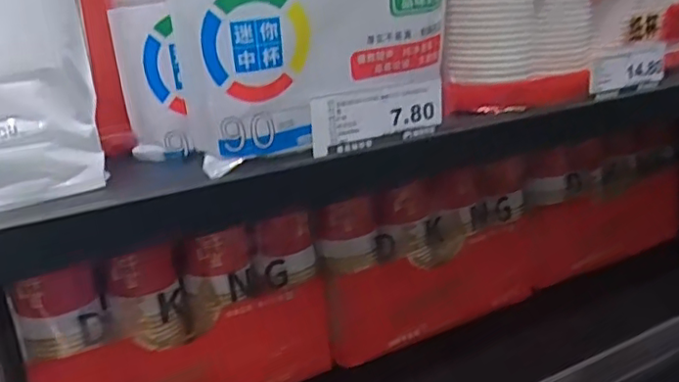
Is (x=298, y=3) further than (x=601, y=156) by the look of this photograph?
No

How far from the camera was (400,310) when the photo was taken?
661mm

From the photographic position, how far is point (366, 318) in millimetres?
646

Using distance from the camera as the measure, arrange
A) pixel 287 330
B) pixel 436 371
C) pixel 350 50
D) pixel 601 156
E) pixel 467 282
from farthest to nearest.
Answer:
pixel 436 371 > pixel 601 156 > pixel 467 282 > pixel 287 330 > pixel 350 50

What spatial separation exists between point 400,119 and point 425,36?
5.7cm

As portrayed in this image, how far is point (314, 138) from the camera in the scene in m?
0.38

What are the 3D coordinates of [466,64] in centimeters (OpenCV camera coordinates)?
(9.8, -9.8, 46.9)

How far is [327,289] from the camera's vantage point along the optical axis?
2.054ft

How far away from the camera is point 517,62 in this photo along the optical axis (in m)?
0.48

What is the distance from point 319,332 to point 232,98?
34.8cm

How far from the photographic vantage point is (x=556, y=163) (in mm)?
748

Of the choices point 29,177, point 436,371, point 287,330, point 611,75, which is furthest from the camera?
point 436,371

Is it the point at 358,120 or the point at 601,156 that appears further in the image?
the point at 601,156

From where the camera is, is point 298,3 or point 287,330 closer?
point 298,3

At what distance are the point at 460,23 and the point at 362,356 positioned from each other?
1.221ft

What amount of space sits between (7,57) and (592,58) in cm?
42.3

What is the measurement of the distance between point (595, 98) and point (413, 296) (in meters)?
0.28

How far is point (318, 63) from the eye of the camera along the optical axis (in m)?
0.37

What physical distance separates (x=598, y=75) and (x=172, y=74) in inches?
13.28

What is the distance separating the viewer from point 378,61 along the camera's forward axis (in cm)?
39.0

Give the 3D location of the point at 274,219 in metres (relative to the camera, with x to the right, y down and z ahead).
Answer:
(-0.063, 0.028, 0.587)

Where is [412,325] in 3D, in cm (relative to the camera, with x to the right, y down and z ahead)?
(8.1, 15.0, 67.1)

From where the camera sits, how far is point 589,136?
77.0 cm
